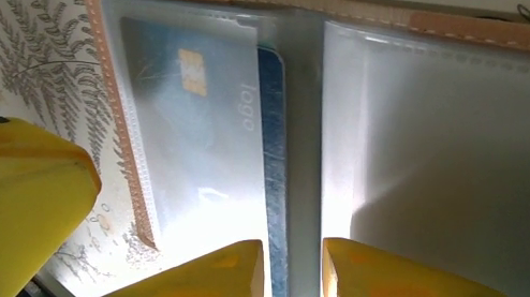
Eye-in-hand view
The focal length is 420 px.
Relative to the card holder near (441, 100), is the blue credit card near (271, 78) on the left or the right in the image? Left
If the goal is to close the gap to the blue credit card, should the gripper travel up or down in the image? Up
